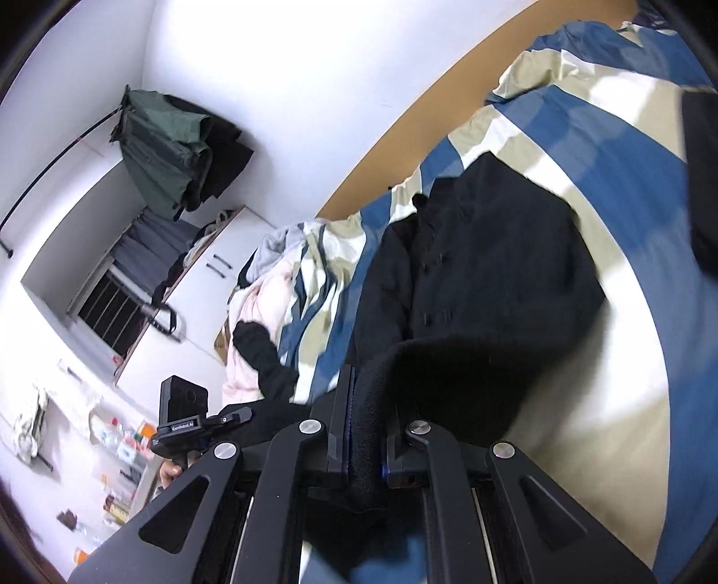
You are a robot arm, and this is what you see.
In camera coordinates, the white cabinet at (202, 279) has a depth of 1.390 metres.
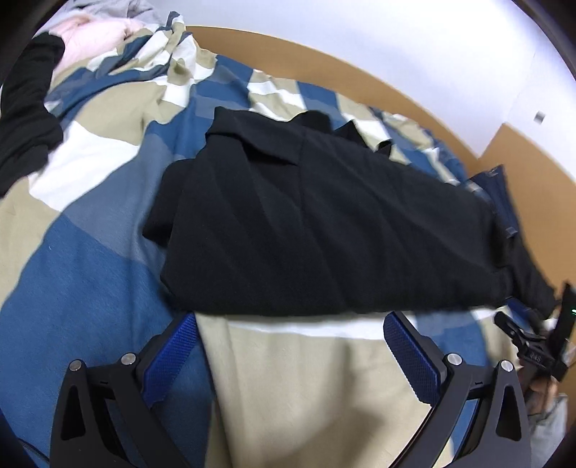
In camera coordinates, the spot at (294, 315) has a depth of 0.130 metres.
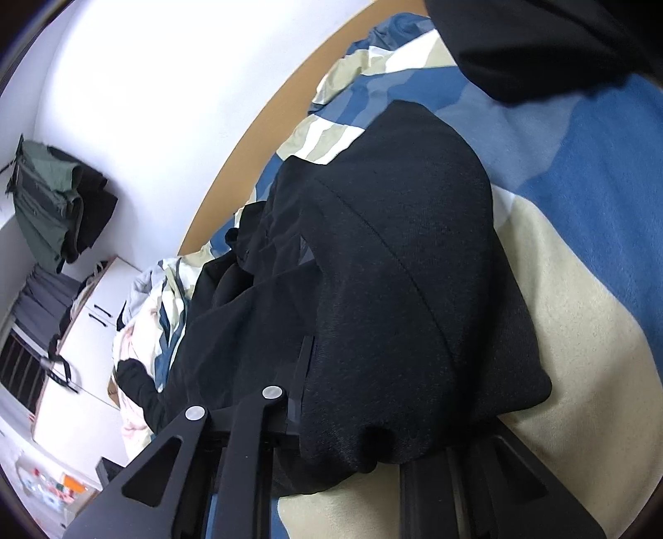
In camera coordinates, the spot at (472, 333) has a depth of 0.063 metres.
